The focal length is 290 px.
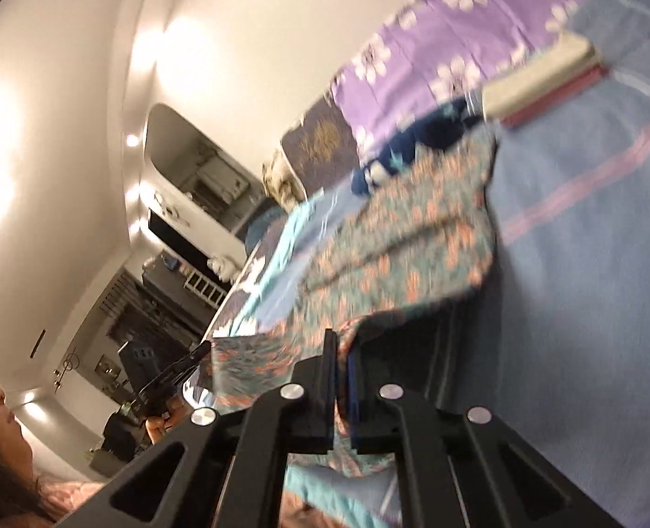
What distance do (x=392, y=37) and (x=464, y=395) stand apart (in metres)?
1.37

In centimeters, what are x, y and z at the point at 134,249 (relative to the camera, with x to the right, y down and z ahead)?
(-349.3, -25.8, 431.5)

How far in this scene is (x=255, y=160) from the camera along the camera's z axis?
208.5 centimetres

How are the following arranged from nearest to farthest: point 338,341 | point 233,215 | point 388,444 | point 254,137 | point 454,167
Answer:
point 388,444 → point 338,341 → point 454,167 → point 254,137 → point 233,215

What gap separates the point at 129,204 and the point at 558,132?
4450mm

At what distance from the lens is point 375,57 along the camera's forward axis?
3.468 feet

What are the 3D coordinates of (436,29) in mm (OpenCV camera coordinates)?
(442, -965, 795)

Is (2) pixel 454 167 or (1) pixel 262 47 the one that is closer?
(2) pixel 454 167

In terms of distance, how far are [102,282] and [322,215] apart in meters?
4.89

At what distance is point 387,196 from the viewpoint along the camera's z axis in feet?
1.80

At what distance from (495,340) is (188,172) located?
4.61 metres

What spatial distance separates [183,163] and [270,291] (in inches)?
152.83

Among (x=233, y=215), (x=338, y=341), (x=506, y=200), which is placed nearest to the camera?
(x=338, y=341)

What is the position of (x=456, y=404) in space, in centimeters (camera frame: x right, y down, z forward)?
(9.3, 10.2, 17.0)

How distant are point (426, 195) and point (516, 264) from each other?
0.24 m

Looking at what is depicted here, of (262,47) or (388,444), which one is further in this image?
(262,47)

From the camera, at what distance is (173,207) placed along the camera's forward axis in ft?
10.93

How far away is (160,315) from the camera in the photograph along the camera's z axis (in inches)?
181.61

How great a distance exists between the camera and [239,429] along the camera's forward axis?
7.0 centimetres

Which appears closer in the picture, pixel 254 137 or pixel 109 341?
pixel 254 137

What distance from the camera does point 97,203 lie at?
2.80m

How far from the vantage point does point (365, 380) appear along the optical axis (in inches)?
3.53

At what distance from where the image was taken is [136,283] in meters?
4.36
